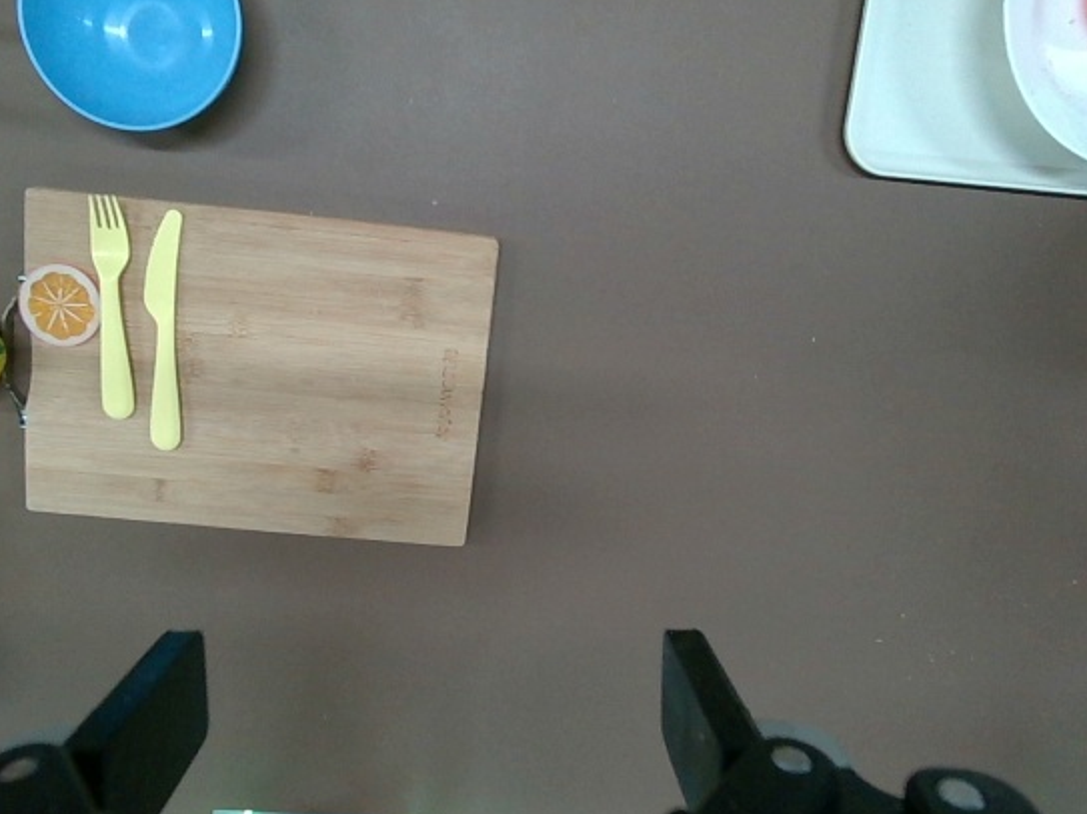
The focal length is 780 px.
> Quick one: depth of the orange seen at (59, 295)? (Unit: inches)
Its depth is about 21.3 in.
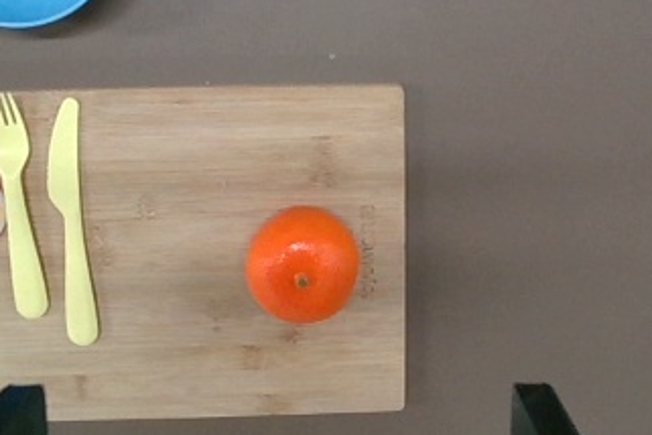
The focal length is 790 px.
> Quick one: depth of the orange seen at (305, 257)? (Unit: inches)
Its depth is about 19.5 in.
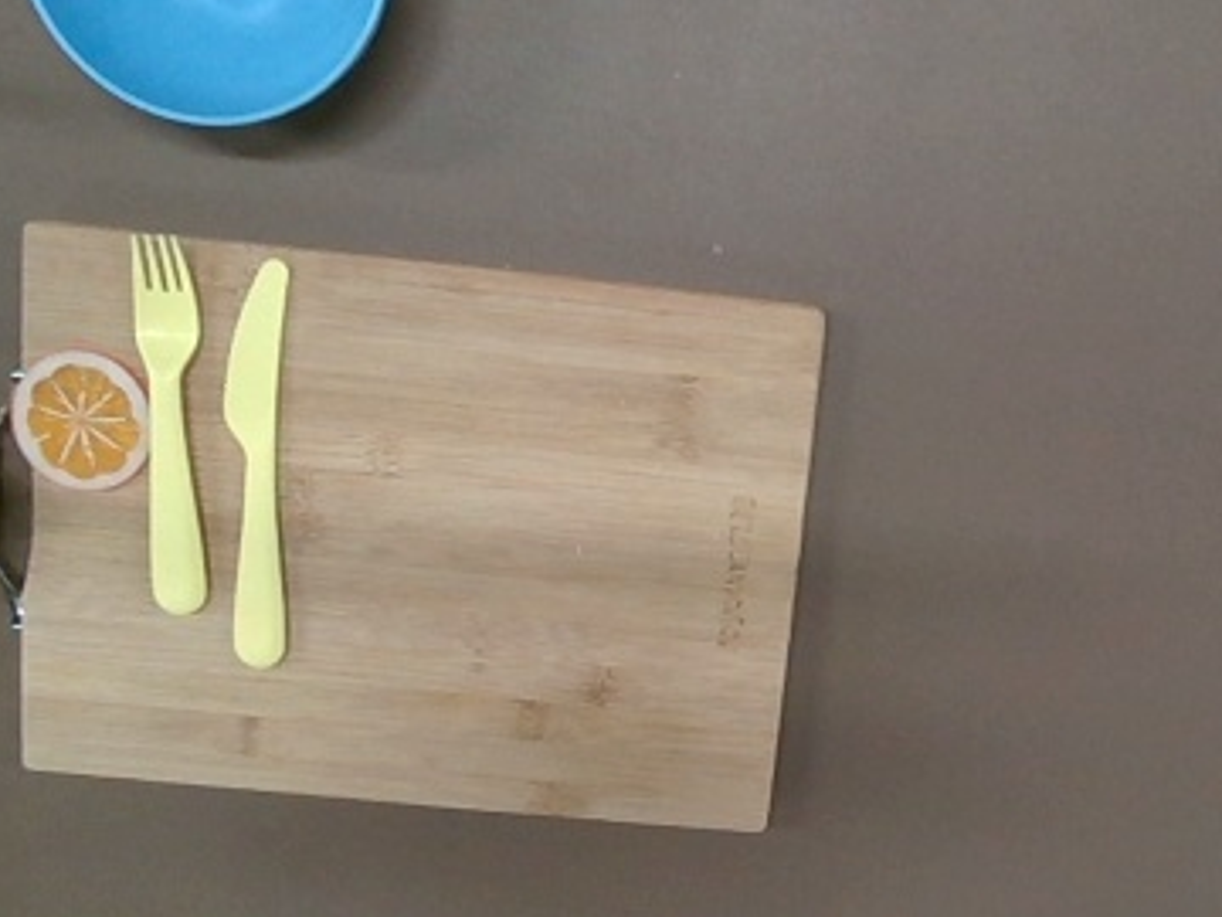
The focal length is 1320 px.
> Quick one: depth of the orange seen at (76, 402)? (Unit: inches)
Its depth is about 21.3 in.
